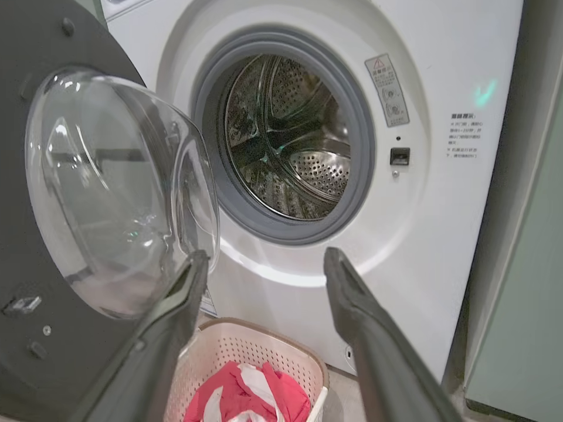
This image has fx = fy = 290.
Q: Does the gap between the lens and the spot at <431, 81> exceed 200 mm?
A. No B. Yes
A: B
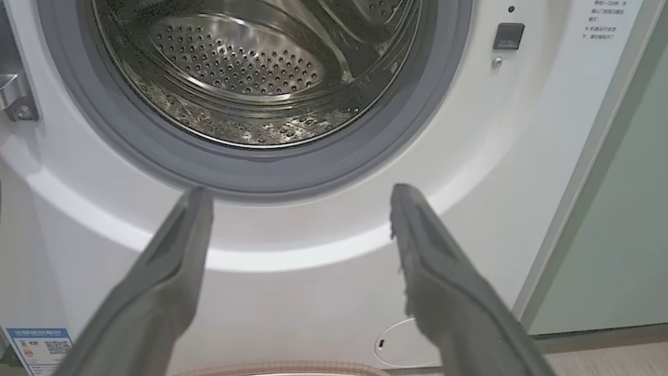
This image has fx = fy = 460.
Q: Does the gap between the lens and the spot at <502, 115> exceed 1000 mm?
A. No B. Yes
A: A
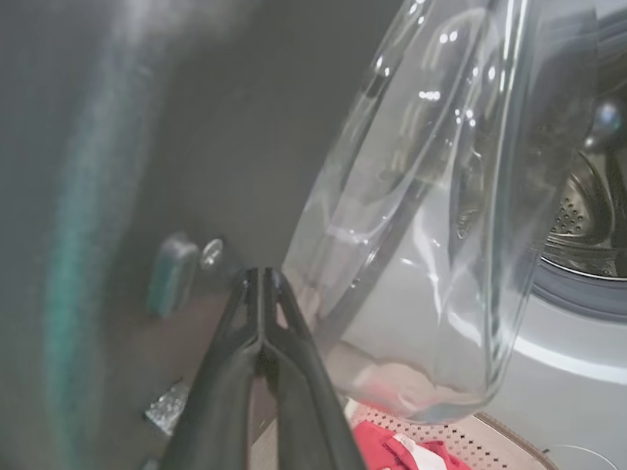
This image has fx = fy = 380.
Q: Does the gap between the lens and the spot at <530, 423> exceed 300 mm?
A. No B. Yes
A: B
